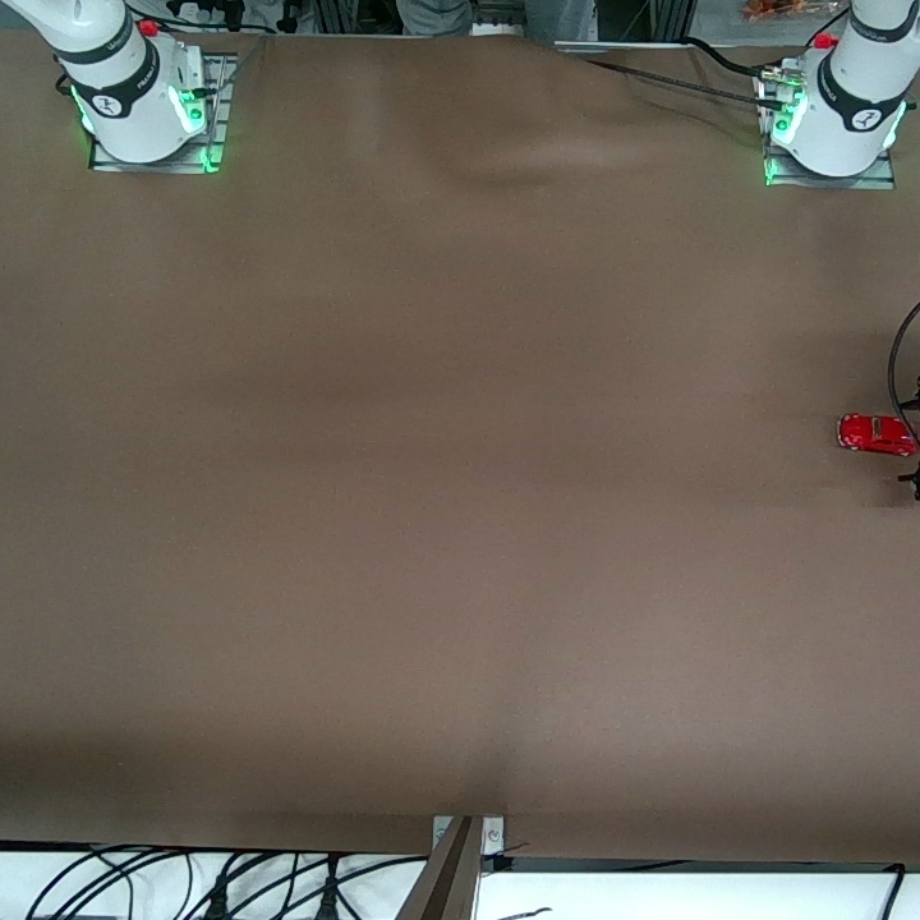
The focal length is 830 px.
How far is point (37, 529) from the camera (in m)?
1.08
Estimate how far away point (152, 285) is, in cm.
119.0
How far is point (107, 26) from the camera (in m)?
1.05
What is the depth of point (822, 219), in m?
1.22
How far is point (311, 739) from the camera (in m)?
1.00
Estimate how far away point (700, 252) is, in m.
1.20
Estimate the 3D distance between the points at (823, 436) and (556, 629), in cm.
44.6
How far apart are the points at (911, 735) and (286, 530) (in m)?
0.81
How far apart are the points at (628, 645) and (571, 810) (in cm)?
20.3
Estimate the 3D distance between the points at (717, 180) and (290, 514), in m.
0.79
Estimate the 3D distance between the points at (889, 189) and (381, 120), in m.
0.77
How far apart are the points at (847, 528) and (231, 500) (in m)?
0.80
